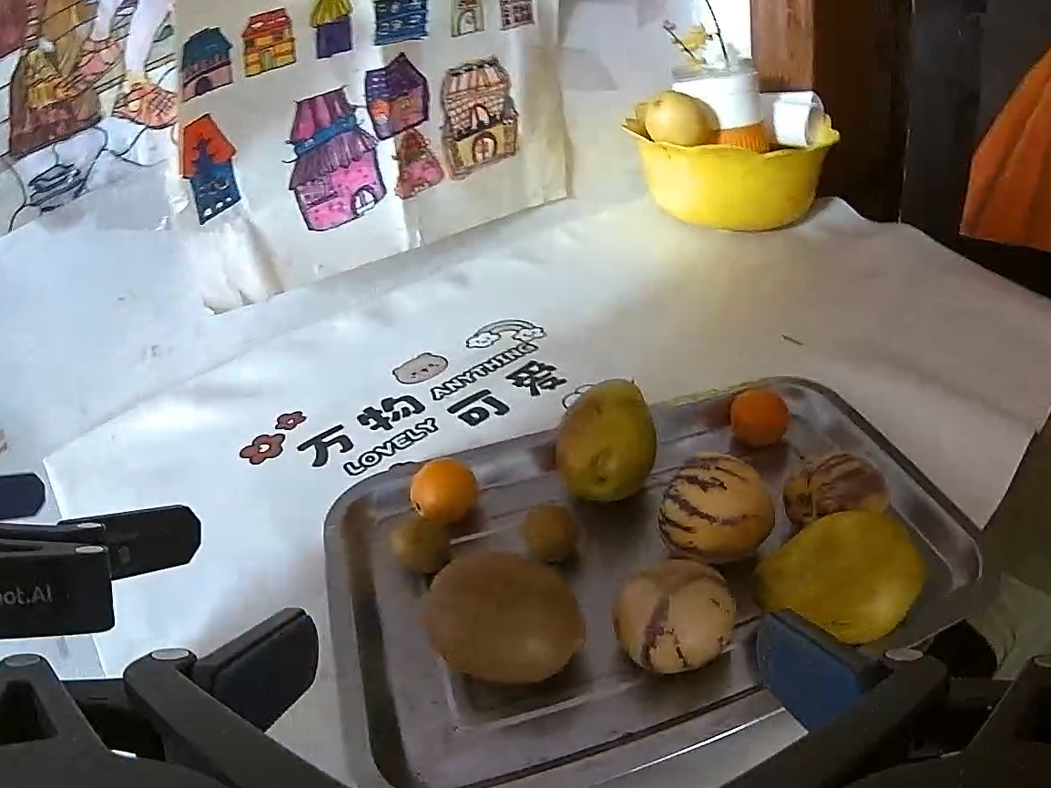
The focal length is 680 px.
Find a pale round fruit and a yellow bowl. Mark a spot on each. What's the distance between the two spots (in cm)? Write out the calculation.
Pale round fruit: pixel (678, 606), depth ≈ 25.2 cm
Yellow bowl: pixel (719, 187), depth ≈ 56.2 cm
Offset across the image ≈ 31.4 cm
Depth offset = 56.2 - 25.2 = 31.0 cm
Distance = sqrt(offset across the image^2 + depth offset^2) = sqrt(31.4^2 + 31.0^2) = 44.1 cm
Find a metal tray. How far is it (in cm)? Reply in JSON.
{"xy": [440, 730], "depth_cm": 26.6}
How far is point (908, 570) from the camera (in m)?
0.236
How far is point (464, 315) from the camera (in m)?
0.536
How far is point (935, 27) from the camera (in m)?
0.627
